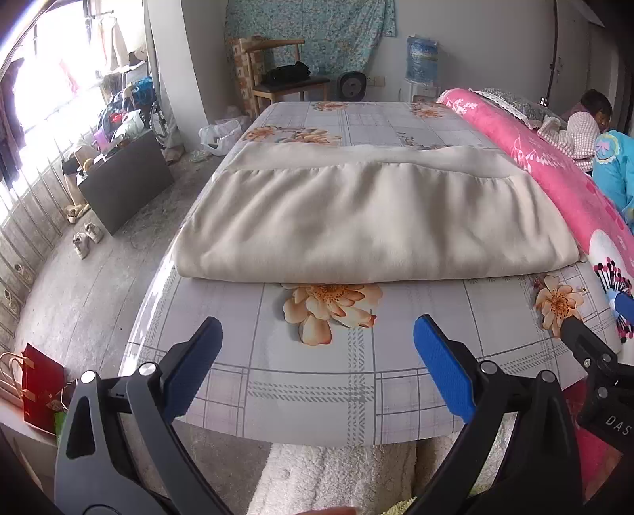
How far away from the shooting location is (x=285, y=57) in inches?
58.74

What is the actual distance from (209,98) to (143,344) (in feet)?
5.897

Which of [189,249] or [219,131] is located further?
[219,131]

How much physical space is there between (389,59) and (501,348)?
2142 mm

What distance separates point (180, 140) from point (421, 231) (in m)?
1.965

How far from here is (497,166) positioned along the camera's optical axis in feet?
0.990

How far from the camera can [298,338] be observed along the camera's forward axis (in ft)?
0.637

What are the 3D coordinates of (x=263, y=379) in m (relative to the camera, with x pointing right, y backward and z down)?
(-0.044, -0.172, 0.101)

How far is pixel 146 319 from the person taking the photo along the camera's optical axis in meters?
0.208

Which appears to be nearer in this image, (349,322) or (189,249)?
(349,322)

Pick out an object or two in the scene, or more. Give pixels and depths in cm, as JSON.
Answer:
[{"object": "wooden chair", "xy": [283, 86], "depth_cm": 115.1}, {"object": "large beige cloth", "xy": [368, 221], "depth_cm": 23.7}, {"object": "flowered table cover", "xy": [317, 380], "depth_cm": 17.0}, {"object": "dark box", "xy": [122, 182], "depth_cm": 101.9}]

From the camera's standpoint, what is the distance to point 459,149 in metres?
0.317

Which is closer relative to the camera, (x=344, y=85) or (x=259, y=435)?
(x=259, y=435)

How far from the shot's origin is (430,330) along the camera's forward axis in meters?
0.093

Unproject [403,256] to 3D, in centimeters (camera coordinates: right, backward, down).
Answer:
(7.4, -20.4, 0.3)

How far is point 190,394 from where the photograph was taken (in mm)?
71

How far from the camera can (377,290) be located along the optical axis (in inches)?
8.63

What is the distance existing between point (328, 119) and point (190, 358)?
0.573m
